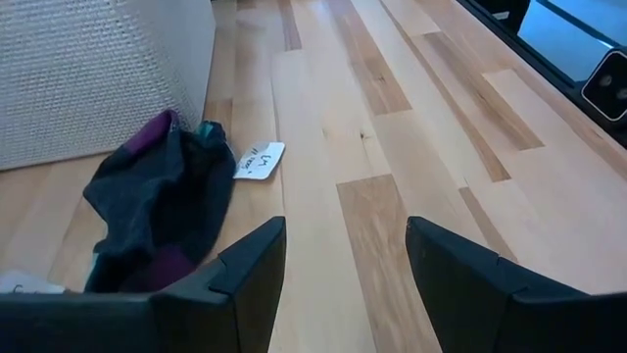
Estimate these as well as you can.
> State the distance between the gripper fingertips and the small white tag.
7.2 in.
